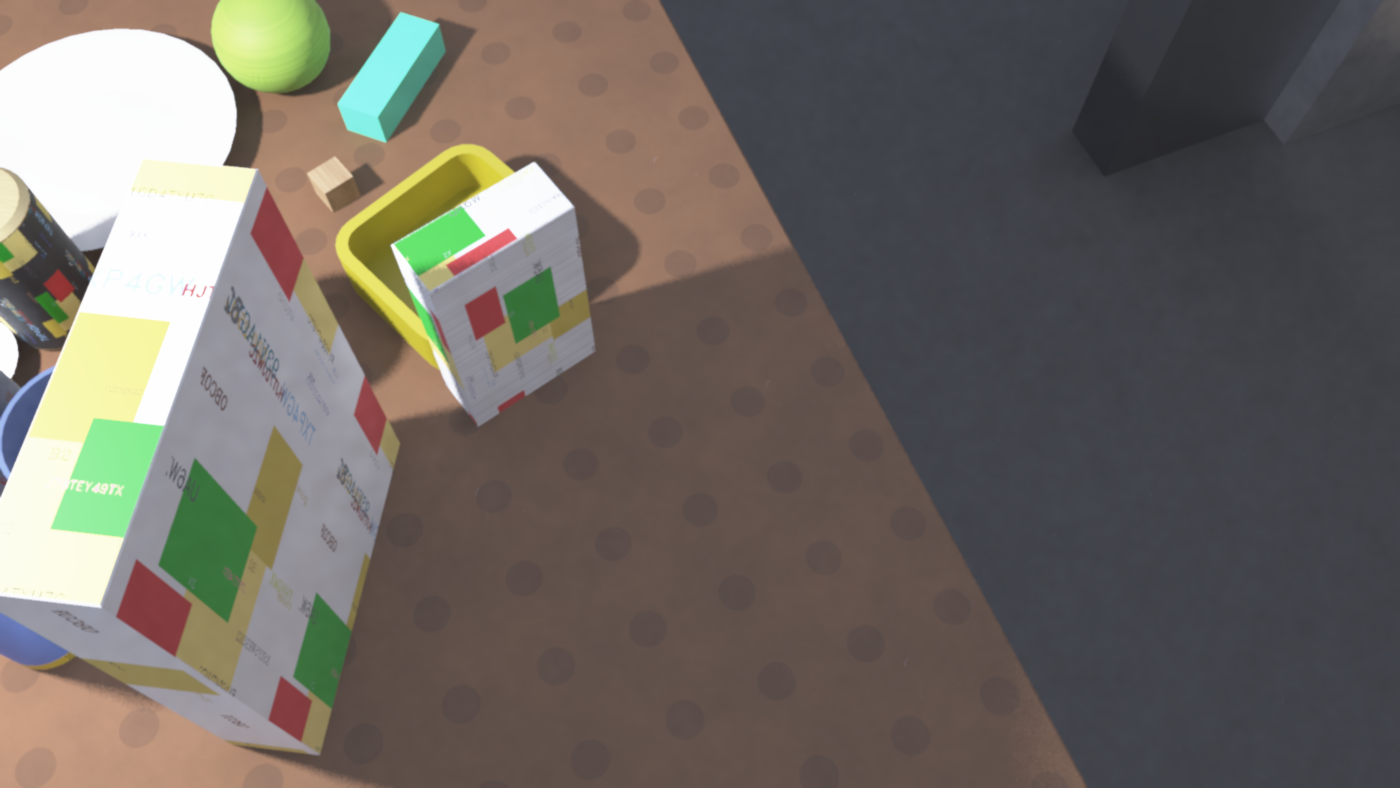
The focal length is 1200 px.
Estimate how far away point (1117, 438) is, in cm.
167.8
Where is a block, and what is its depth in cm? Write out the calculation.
Location: (392, 77)
Endpoints: (356, 132), (428, 21)
Apparent span = √((428 − 356)² + (132 − 21)²) = 132 px
Physical span ≈ 10.3 cm
Distance = focal length × physical span ÷ apparent span = 1200 × 10.3 ÷ 132 = 93.6 cm
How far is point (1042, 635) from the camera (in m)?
1.549
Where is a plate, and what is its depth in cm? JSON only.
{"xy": [108, 120], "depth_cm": 89.3}
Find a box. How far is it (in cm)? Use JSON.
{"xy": [501, 291], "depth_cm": 68.0}
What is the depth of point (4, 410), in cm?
68.0
